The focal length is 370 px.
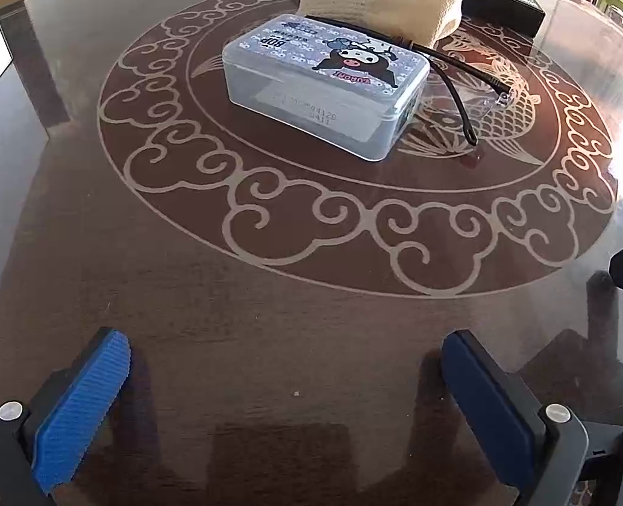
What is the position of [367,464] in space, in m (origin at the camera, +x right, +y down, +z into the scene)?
(0.018, 0.067, 0.103)

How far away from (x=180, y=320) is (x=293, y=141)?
3.91 inches

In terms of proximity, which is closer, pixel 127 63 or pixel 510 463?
pixel 510 463

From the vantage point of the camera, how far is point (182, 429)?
104mm

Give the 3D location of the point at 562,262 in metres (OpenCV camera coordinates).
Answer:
(0.119, 0.007, 0.147)

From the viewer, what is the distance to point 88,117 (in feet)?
0.58

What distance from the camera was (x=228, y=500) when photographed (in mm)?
94

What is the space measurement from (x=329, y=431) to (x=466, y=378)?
0.04 metres

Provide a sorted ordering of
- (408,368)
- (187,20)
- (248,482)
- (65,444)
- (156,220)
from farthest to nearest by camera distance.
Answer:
(187,20)
(156,220)
(408,368)
(248,482)
(65,444)

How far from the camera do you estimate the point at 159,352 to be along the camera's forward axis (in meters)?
0.12

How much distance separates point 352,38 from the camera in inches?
6.70

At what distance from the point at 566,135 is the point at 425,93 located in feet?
0.35

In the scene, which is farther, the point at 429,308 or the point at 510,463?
the point at 429,308

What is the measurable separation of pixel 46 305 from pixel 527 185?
0.761ft

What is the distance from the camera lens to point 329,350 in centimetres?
12.2

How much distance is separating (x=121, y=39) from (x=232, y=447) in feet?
0.95

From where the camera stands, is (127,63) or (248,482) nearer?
(248,482)

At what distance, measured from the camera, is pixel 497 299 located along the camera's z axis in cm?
13.5

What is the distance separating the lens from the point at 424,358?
122mm

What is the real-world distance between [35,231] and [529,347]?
8.55 inches

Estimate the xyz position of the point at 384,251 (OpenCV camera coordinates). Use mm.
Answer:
(29, 0, 144)

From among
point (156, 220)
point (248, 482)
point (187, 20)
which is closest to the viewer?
point (248, 482)

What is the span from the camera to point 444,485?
0.10 meters
